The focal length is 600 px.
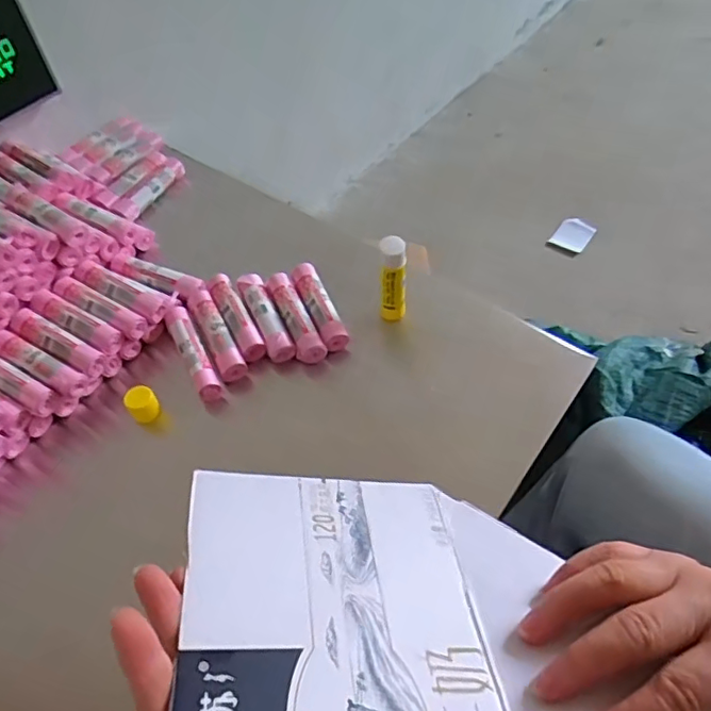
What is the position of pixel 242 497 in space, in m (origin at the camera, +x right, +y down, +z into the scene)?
(-0.062, 0.078, 0.326)

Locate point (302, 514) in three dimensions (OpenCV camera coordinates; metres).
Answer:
(-0.029, 0.087, 0.326)

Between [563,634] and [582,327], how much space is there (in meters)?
1.28

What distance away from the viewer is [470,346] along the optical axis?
2.301ft

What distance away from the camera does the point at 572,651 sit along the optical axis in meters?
0.27

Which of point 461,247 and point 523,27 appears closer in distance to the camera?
point 461,247

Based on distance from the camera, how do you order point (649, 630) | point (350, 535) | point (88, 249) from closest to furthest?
point (649, 630), point (350, 535), point (88, 249)

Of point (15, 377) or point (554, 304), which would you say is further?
point (554, 304)

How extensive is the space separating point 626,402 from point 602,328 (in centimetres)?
79.0

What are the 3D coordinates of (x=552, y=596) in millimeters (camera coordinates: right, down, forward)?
(95, 116, 287)

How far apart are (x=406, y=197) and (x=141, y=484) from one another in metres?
1.17

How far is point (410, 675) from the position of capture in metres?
0.27

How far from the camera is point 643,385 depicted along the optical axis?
0.74 metres

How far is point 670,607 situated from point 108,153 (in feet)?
2.98

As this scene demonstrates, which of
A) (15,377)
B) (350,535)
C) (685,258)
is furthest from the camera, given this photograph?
(685,258)

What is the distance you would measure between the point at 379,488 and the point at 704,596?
0.17 meters

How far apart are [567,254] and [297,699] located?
4.726ft

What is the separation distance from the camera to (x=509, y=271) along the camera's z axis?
1436 millimetres

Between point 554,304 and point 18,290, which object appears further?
point 554,304

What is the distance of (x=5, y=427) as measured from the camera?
0.59m

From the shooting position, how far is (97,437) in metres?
0.69

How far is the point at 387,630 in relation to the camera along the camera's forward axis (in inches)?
11.11

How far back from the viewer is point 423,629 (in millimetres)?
288
